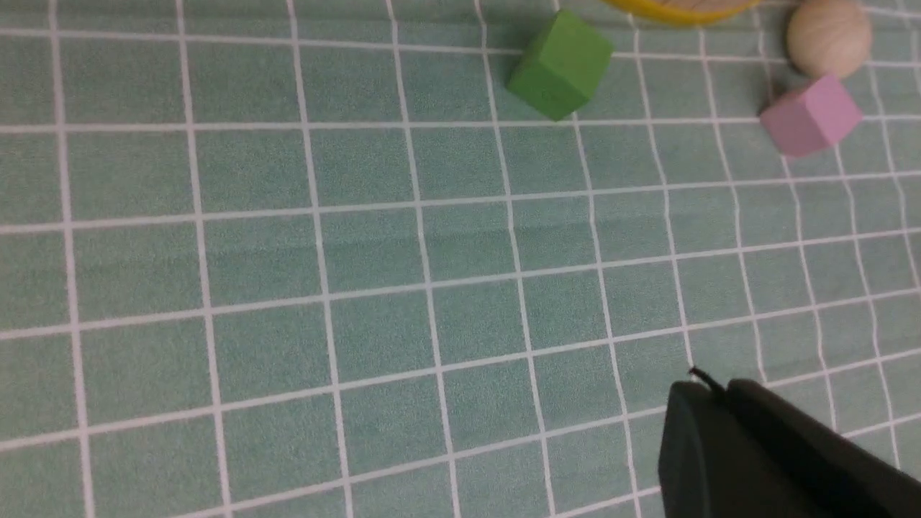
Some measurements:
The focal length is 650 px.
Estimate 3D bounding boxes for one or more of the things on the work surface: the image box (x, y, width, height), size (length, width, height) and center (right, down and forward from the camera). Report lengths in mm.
1. green cube: [507, 10, 106, 111], [37, 37, 34], [48, -97, 333] mm

